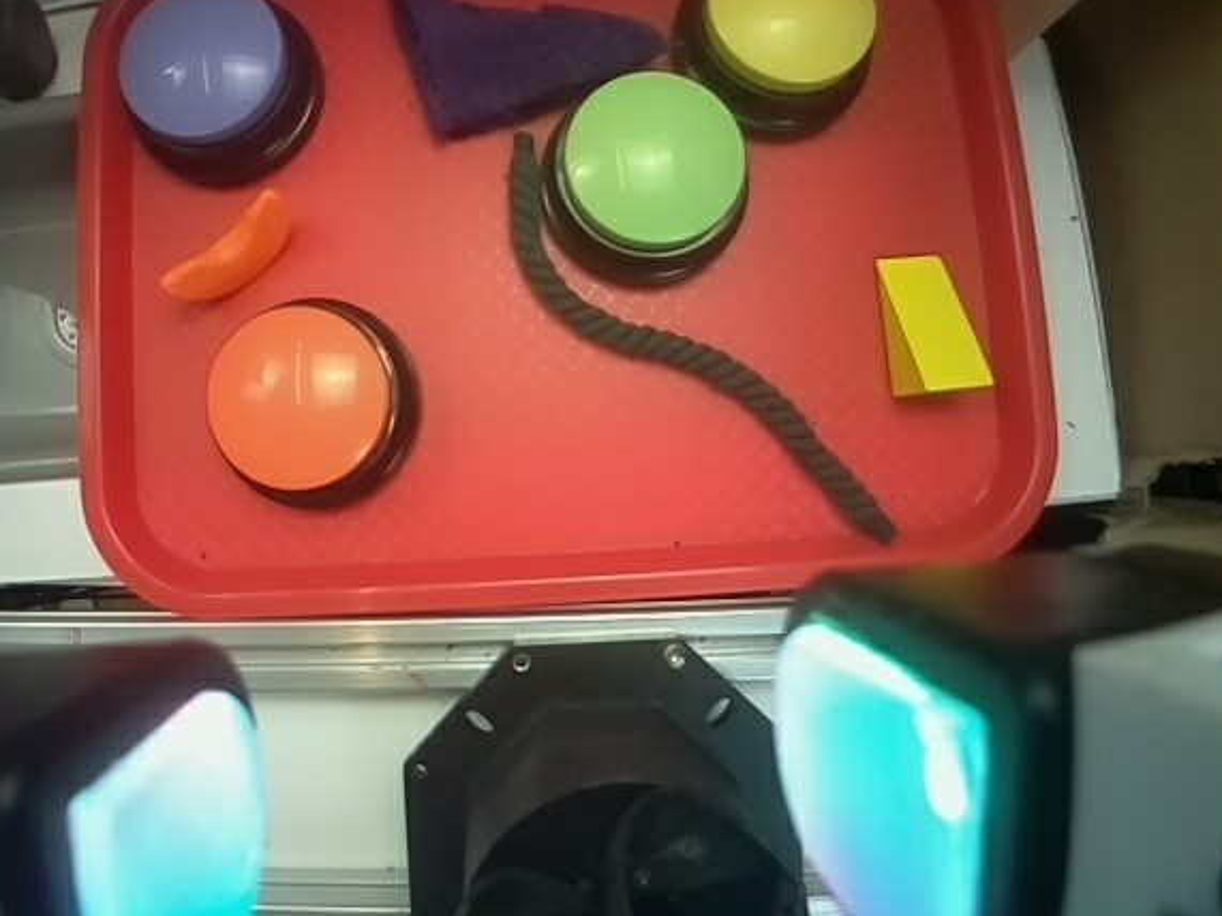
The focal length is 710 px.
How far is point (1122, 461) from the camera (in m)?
0.318
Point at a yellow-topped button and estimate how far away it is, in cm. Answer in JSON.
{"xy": [790, 11], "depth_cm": 27.6}
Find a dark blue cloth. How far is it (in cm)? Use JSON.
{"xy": [501, 50], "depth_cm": 30.5}
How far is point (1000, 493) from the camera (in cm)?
29.9
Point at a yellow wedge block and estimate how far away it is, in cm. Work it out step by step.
Position in the image: (929, 326)
Edge pixels: (885, 330), (967, 319)
Span in the image = sqrt((967 - 885)^2 + (330 - 319)^2) = 83 px
Actual span ≈ 3.6 cm
Depth = focal length * actual span / span in the image = 710 * 3.6 / 83 = 30.8 cm
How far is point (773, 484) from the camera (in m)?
0.306
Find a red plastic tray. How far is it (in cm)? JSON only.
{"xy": [525, 531], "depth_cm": 30.7}
